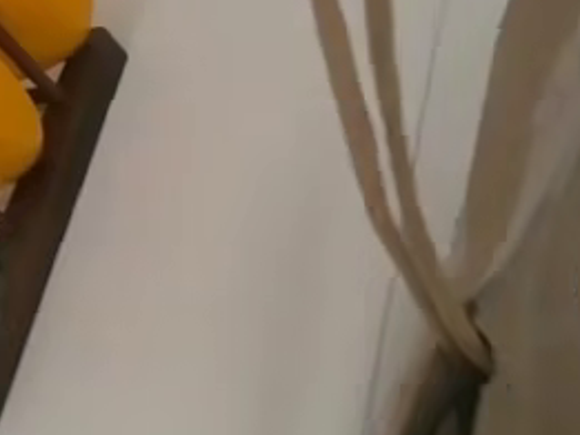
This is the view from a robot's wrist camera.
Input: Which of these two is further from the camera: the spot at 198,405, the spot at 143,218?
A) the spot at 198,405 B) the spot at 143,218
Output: B
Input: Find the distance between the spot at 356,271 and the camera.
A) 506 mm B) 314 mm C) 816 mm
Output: B
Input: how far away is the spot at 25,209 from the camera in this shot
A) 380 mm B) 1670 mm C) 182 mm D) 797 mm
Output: A
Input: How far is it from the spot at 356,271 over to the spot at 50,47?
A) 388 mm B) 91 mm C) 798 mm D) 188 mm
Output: D
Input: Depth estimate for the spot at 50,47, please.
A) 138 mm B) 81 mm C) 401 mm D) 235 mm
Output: C
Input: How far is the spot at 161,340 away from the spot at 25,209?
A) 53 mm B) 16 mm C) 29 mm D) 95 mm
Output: D
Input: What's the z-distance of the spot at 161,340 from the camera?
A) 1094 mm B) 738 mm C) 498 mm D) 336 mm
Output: D
